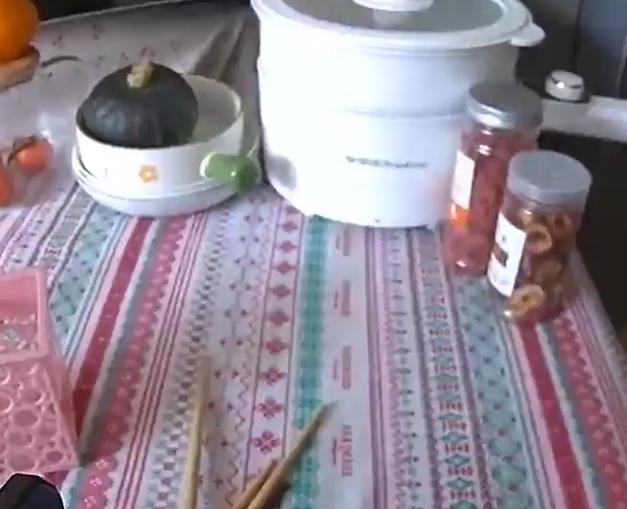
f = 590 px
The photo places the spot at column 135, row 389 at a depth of 460 mm.
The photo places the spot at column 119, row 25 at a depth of 775 mm.
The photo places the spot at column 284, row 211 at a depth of 637 mm.
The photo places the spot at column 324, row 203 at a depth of 604 mm.
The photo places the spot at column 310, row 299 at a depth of 540 mm.
